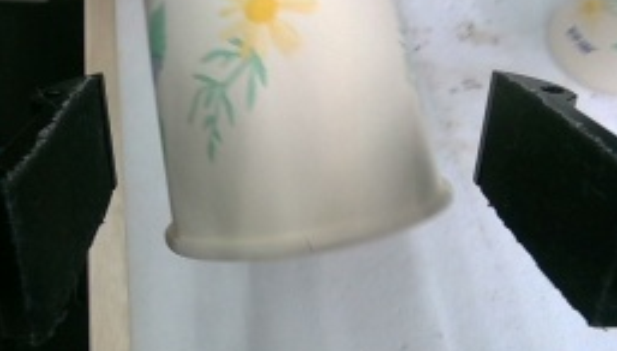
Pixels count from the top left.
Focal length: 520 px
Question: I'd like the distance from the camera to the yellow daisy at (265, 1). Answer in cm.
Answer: About 9.6cm.

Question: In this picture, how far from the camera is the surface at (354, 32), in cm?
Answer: Roughly 10.1cm from the viewpoint.

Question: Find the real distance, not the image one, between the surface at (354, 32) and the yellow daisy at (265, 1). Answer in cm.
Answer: It comes to 1.8cm.

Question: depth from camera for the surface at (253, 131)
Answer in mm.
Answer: The depth is 96mm.

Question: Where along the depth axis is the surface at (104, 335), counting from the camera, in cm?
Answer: The camera is 18.6cm from the surface at (104, 335).

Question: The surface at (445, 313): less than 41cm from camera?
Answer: Yes.

